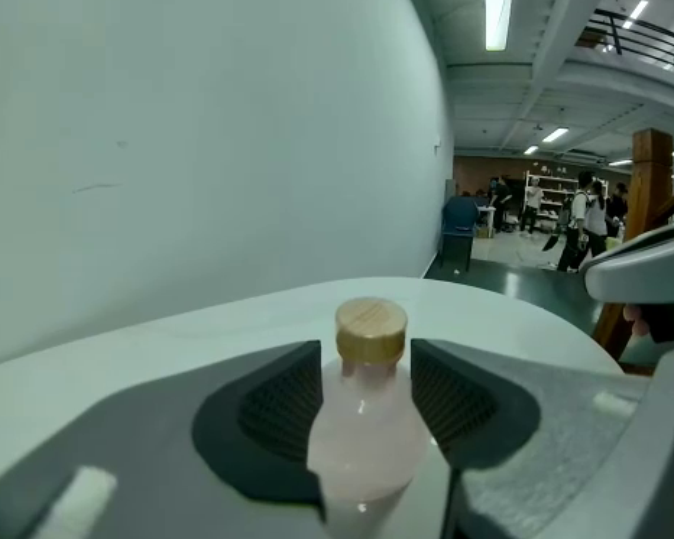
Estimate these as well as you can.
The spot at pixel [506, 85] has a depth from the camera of 1.746 m.
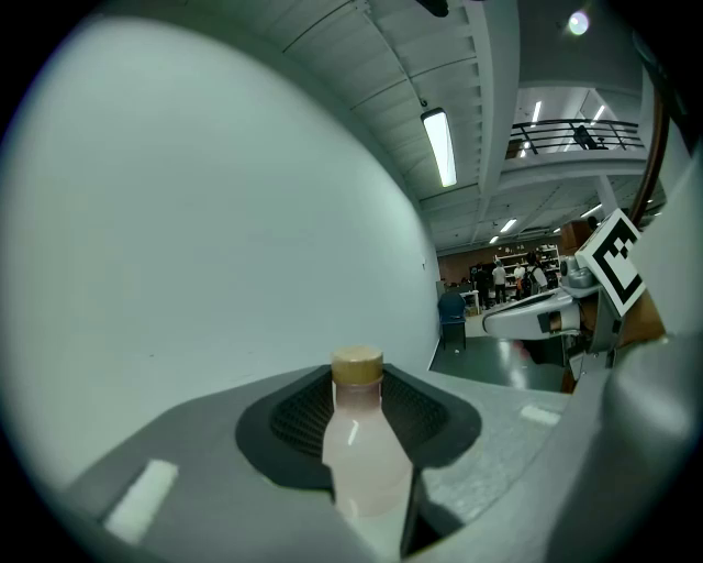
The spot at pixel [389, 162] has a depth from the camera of 1.586 m.
